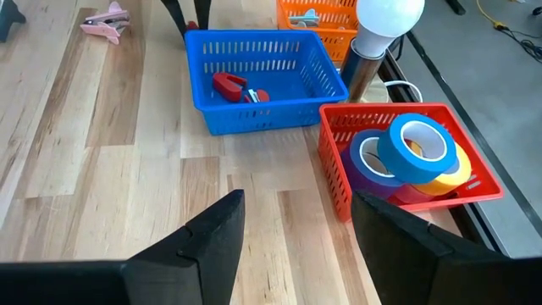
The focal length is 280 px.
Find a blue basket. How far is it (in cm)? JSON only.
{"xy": [279, 58], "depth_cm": 34.4}
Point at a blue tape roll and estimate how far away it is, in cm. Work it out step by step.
Location: (415, 169)
Endpoints: (391, 124), (440, 173)
Apparent size = √((440 − 391)² + (173 − 124)²) = 69 px
Actual size ≈ 5.6 cm
Depth = focal length × actual size ÷ apparent size = 280 × 5.6 ÷ 69 = 22.7 cm
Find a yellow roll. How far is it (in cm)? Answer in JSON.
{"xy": [456, 176], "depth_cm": 25.2}
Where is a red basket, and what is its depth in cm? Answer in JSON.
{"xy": [347, 118], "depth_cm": 28.3}
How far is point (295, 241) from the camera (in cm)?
24.7
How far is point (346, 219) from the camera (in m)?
0.250
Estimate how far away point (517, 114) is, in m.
1.865
